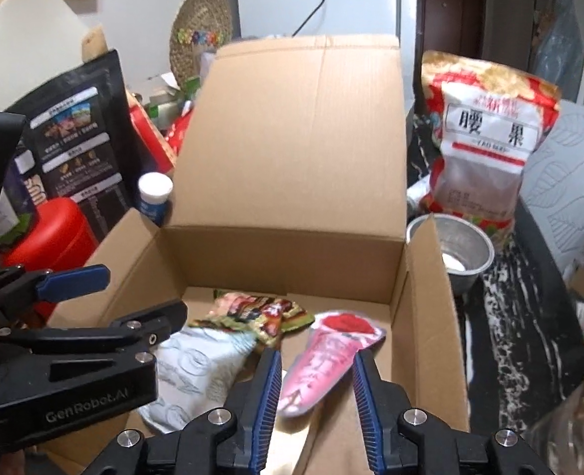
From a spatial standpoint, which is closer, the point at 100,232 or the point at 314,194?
the point at 314,194

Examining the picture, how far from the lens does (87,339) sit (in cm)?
9.8

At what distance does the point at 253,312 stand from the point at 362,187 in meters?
0.142

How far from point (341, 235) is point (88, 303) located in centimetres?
21.9

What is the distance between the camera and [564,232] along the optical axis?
1.187 ft

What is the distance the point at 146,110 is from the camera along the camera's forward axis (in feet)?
1.786

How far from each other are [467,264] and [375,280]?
0.130m

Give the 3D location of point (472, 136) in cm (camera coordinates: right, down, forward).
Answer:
(19.3, -11.7, 28.3)

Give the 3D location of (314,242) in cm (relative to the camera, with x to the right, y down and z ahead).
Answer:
(2.0, 0.5, 26.8)

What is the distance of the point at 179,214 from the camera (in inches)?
11.42

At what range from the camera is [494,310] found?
280mm

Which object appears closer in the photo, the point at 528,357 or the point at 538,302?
the point at 528,357

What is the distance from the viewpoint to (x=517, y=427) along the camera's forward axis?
6.97 inches

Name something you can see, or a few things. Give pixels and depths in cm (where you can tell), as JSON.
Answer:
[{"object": "gold flat box", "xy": [273, 469]}, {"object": "dark marbled tabletop", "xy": [523, 329], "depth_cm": 25.4}, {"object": "large cashew bag", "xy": [483, 139], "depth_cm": 27.8}, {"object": "pink cone-shaped packet", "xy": [328, 359], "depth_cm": 21.2}, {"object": "metal bowl", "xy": [463, 249], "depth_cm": 32.0}]

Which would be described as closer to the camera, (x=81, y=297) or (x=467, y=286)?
(x=81, y=297)

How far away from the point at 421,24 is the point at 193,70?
342.2 cm

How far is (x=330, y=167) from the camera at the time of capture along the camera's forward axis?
0.272 m

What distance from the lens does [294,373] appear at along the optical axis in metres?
0.208
